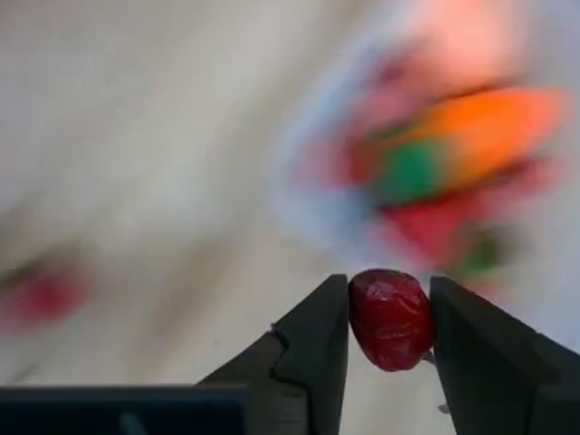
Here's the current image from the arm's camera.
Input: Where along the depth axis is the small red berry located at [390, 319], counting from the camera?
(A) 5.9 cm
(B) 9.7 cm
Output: (B)
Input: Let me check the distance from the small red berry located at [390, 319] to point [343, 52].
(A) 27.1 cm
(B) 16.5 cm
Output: (B)
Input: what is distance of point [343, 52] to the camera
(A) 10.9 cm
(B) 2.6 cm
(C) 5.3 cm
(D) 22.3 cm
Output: (D)
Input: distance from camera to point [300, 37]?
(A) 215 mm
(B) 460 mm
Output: (A)
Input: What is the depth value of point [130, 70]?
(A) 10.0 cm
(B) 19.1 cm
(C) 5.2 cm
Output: (B)
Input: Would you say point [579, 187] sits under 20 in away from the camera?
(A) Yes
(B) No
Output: (A)
